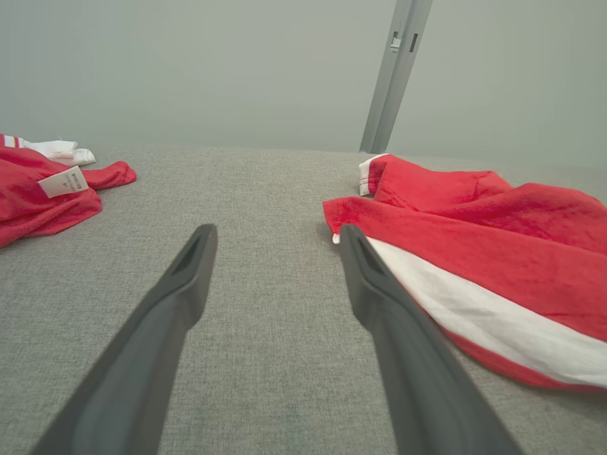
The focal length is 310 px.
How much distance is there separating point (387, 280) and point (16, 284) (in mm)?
239

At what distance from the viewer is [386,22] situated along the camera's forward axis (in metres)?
0.599

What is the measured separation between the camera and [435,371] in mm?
62

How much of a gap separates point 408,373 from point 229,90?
663mm

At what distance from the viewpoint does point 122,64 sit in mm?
554

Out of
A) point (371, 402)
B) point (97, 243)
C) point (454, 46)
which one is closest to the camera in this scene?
point (371, 402)

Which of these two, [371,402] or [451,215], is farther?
[451,215]

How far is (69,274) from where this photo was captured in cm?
19.8

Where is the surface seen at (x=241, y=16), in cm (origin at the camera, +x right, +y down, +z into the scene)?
(-11.4, -39.2, 54.6)

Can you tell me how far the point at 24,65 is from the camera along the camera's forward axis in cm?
51.8

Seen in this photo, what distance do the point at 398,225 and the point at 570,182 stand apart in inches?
14.32

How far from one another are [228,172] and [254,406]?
0.243 meters

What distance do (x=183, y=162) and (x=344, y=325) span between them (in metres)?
0.260

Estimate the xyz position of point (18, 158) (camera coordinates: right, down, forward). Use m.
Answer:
(-0.236, -0.057, 0.225)

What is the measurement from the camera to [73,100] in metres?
0.573

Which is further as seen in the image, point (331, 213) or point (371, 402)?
point (331, 213)

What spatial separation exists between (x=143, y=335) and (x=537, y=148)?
3.394ft

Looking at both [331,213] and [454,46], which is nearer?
[331,213]

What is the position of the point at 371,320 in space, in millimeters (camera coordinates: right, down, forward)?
(18, 24, 84)

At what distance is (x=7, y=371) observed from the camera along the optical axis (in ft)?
0.481

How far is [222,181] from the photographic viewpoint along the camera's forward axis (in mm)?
318

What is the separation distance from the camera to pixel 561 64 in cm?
71.5

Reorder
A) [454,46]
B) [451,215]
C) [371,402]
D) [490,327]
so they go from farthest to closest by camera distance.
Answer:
[454,46], [451,215], [490,327], [371,402]
